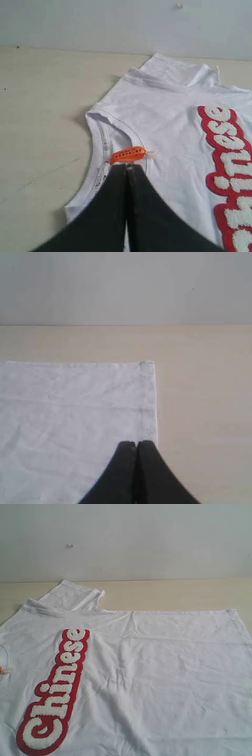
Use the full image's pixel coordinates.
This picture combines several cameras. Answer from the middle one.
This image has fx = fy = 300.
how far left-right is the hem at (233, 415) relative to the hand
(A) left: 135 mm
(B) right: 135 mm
B
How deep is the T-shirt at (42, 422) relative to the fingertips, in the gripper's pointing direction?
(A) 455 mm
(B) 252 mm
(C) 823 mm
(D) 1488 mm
B
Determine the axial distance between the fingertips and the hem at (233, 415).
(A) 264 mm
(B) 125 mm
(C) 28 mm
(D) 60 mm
A
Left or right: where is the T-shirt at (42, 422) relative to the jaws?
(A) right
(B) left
B
